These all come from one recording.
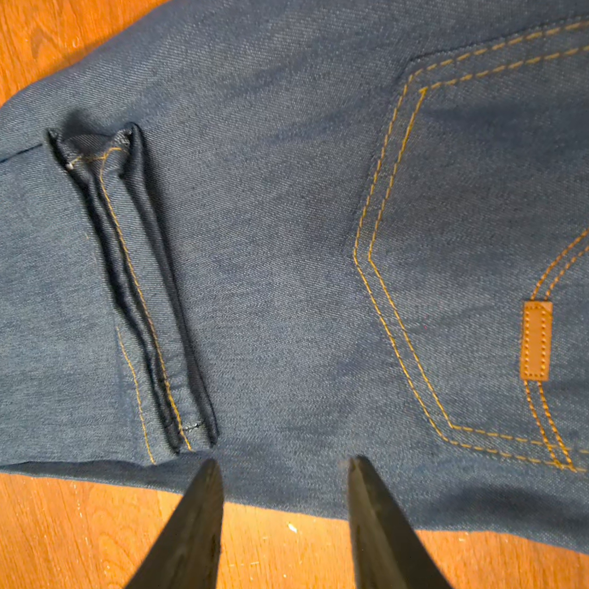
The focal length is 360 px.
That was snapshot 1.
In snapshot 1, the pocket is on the right.
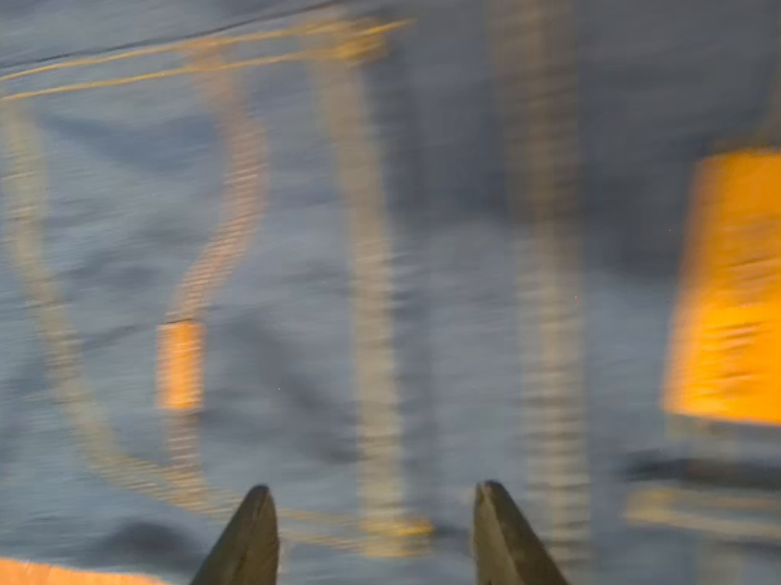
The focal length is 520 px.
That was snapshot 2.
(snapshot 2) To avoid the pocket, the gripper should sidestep right.
